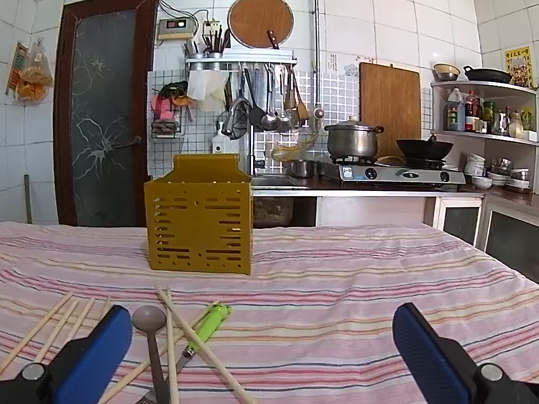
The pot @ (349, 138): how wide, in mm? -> Probably around 231 millimeters.
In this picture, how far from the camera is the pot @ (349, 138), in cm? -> I'd estimate 135.8 centimeters.
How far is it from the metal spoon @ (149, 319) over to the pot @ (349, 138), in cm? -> That's roughly 125.7 centimeters.
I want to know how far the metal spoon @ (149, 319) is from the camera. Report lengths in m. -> Its depth is about 0.297 meters.
